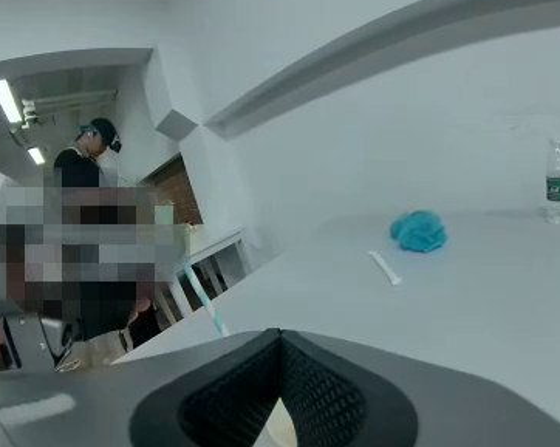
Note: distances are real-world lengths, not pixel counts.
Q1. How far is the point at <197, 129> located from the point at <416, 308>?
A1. ~157.9 cm.

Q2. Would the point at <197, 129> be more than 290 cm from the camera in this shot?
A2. No.

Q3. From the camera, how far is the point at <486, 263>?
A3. ~40.1 cm.

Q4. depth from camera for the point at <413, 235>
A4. ~56.0 cm.

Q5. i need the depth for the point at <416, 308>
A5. ~37.4 cm.

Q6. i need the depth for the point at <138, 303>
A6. ~16.7 cm.

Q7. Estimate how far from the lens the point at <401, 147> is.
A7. ~85.3 cm.

